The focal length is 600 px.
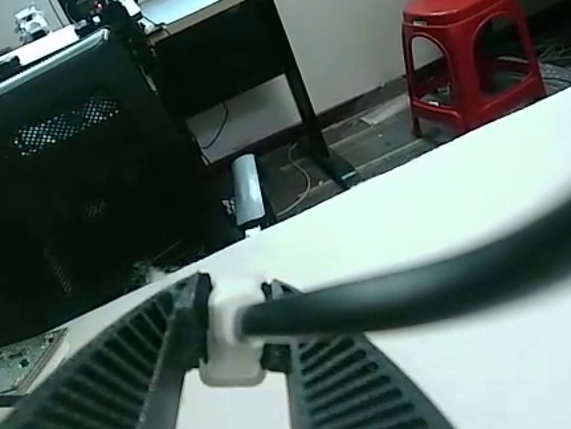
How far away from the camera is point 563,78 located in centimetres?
177.2

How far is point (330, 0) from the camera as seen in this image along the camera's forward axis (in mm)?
1919

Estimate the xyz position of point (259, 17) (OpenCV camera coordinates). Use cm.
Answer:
(-7.0, -51.8, 155.8)

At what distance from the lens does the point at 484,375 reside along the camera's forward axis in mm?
308

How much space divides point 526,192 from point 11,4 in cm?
171.2

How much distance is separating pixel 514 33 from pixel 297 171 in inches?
30.85

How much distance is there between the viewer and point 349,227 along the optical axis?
0.454 meters

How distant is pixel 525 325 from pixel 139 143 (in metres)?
0.365

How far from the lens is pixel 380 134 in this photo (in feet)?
6.466

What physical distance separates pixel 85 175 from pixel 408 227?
305mm

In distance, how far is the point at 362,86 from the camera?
2095 millimetres

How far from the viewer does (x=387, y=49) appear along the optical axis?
204.7cm

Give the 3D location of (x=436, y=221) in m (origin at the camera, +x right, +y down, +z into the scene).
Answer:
(0.106, 0.005, 0.423)

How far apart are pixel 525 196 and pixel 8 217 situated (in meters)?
0.446

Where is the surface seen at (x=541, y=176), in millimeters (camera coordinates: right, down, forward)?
(177, -26, 423)

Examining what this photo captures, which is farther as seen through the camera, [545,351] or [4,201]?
[4,201]

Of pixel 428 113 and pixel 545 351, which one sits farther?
pixel 428 113

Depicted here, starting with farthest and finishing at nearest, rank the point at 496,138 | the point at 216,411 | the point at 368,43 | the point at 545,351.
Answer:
the point at 368,43 → the point at 496,138 → the point at 216,411 → the point at 545,351

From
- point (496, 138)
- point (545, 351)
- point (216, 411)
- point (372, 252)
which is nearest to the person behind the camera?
point (545, 351)

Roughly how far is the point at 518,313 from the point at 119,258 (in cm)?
42.3

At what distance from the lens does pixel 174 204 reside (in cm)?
61.1

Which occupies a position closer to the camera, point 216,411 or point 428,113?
point 216,411

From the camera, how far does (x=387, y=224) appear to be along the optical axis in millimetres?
440
